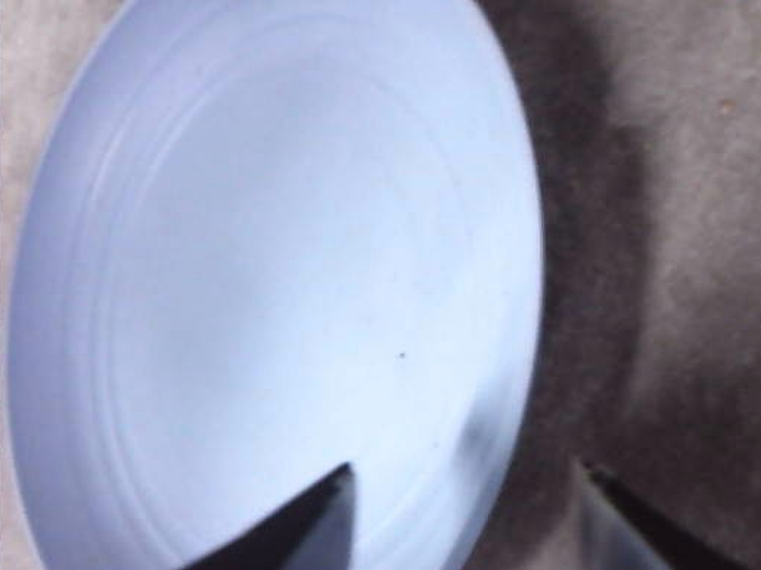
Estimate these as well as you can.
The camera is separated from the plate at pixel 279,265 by 186 millimeters.
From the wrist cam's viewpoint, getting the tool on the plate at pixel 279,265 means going up.
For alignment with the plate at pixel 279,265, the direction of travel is left.
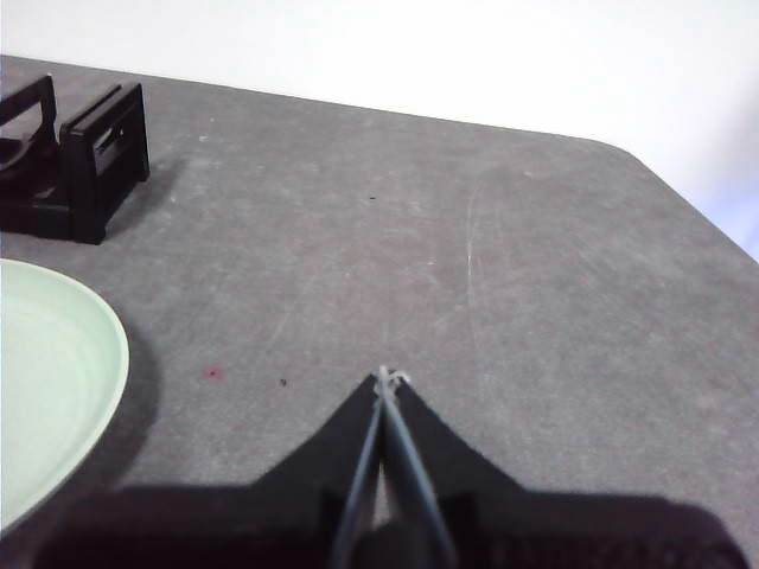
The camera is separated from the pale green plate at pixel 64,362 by 271 millimeters.
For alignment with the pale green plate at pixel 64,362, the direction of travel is left.
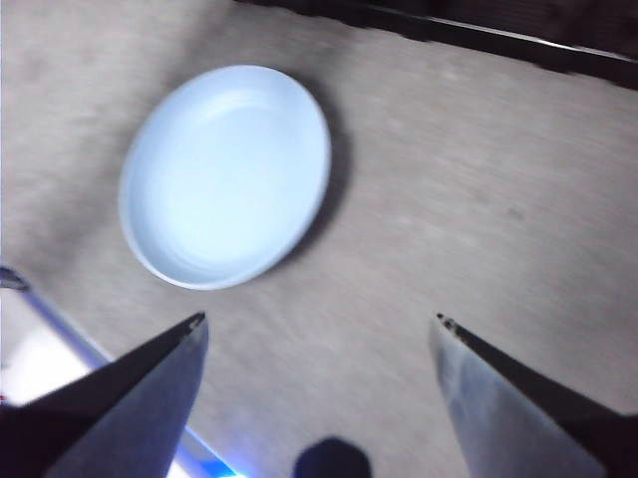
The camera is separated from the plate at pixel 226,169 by 403 millimeters.
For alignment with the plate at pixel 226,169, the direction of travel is left.
